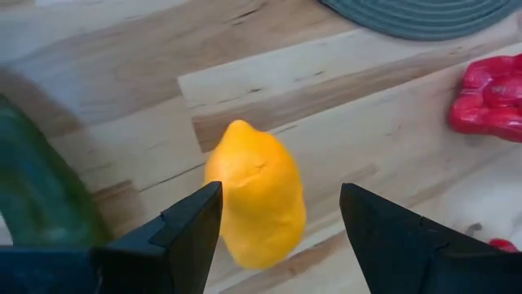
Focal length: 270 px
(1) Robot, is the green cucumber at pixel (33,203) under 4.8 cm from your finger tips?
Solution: No.
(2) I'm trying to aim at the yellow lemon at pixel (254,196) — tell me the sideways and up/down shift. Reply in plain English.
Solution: Just 1.4 cm left and 0.5 cm down.
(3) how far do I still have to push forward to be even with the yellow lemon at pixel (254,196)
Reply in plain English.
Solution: Approximately 0.9 cm.
